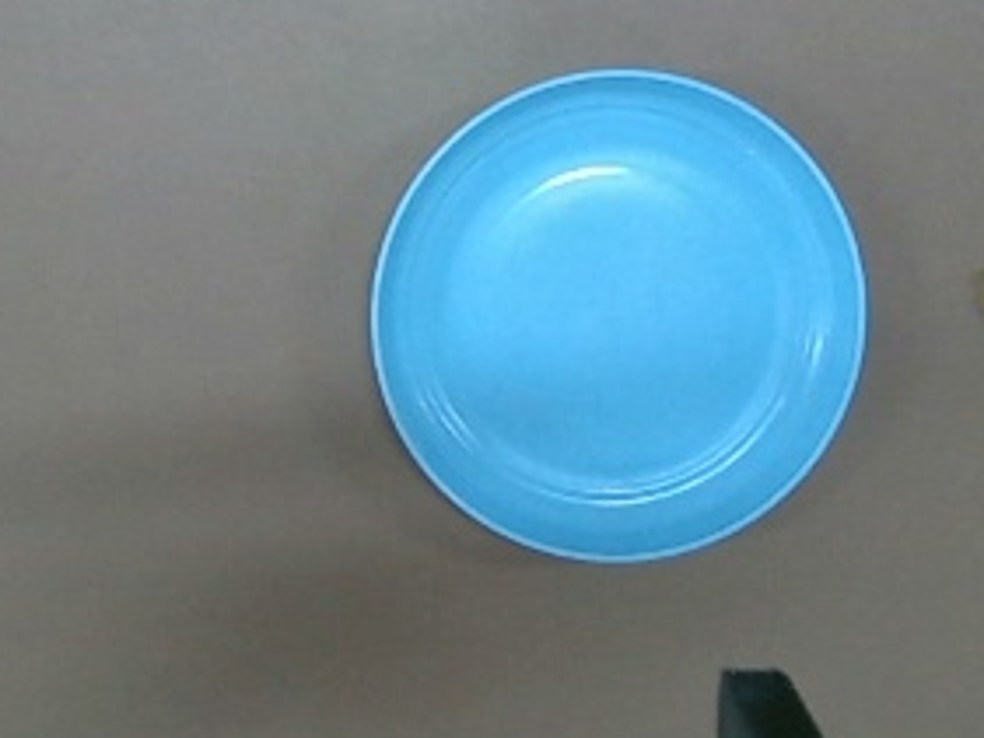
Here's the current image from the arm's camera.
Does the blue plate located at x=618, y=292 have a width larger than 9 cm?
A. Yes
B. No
A.
